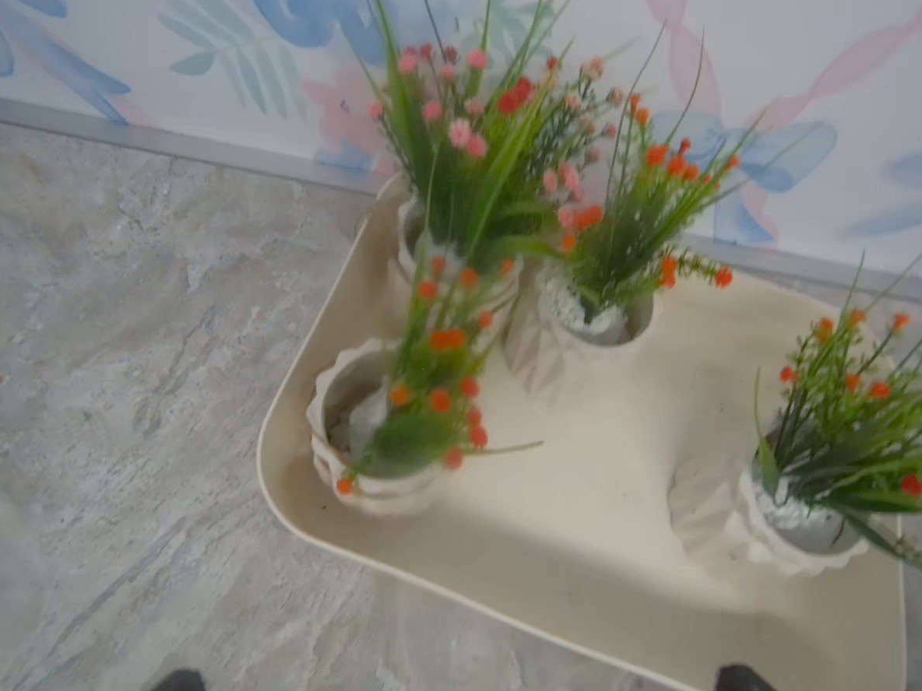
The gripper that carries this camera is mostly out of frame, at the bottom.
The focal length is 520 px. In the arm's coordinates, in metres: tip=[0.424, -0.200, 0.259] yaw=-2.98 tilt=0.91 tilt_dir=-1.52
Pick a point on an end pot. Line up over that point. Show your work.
End pot: pixel (791, 536)
Where the gripper would land: (403, 660)
Gap right in the image ≈ 0.222 m
Gap up in the image ≈ 0.062 m
Image right, in the arm's axes = (cos(yaw), sin(yaw)) = (cos(-2.98), sin(-2.98)) = (-0.987, -0.161)
Image up, in the arm's axes = (-sin(yaw), cos(yaw)) = (0.161, -0.987)
Move = gap right * image right + gap up * image up = 0.222 * (-0.987, -0.161) + 0.062 * (0.161, -0.987) = (-0.209, -0.097) m
New position = tip + move = (0.424, -0.200) + (-0.209, -0.097) = (0.215, -0.297) m
Length of the move = sqrt((-0.209)^2 + (-0.097)^2) = 0.230 m
Lined up to begin with (within 0.02 m)? 0.230 >= 0.02, so no
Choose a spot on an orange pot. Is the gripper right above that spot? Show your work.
Orange pot: pixel (593, 325)
Where the gripper would land: (403, 660)
Gap right in the image ≈ 0.110 m
Gap up in the image ≈ 0.181 m
Image right, in the arm's axes = (cos(yaw), sin(yaw)) = (cos(-2.98), sin(-2.98)) = (-0.987, -0.161)
Image up, in the arm's axes = (-sin(yaw), cos(yaw)) = (0.161, -0.987)
Move = gap right * image right + gap up * image up = 0.110 * (-0.987, -0.161) + 0.181 * (0.161, -0.987) = (-0.079, -0.196) m
New position = tip + move = (0.424, -0.200) + (-0.079, -0.196) = (0.345, -0.396) m
Length of the move = sqrt((-0.079)^2 + (-0.196)^2) = 0.211 m
Lined up (within 0.02 m)? 0.211 >= 0.02, so no
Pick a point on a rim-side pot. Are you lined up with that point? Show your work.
Rim-side pot: pixel (371, 443)
Where the gripper would land: (403, 660)
Gap right in the image ≈ -0.026 m
Gap up in the image ≈ 0.098 m
Image right, in the arm's axes = (cos(yaw), sin(yaw)) = (cos(-2.98), sin(-2.98)) = (-0.987, -0.161)
Image up, in the arm's axes = (-sin(yaw), cos(yaw)) = (0.161, -0.987)
Move = gap right * image right + gap up * image up = -0.026 * (-0.987, -0.161) + 0.098 * (0.161, -0.987) = (0.041, -0.093) m
New position = tip + move = (0.424, -0.200) + (0.041, -0.093) = (0.465, -0.293) m
Length of the move = sqrt(0.041^2 + (-0.093)^2) = 0.102 m
Lined up (within 0.02 m)? 0.102 >= 0.02, so no
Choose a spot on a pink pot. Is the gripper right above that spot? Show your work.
Pink pot: pixel (412, 233)
Where the gripper would land: (403, 660)
Gap right in the image ≈ -0.009 m
Gap up in the image ≈ 0.232 m
Image right, in the arm's axes = (cos(yaw), sin(yaw)) = (cos(-2.98), sin(-2.98)) = (-0.987, -0.161)
Image up, in the arm's axes = (-sin(yaw), cos(yaw)) = (0.161, -0.987)
Move = gap right * image right + gap up * image up = -0.009 * (-0.987, -0.161) + 0.232 * (0.161, -0.987) = (0.046, -0.228) m
New position = tip + move = (0.424, -0.200) + (0.046, -0.228) = (0.470, -0.428) m
Length of the move = sqrt(0.046^2 + (-0.228)^2) = 0.233 m
Lined up (within 0.02 m)? 0.233 >= 0.02, so no
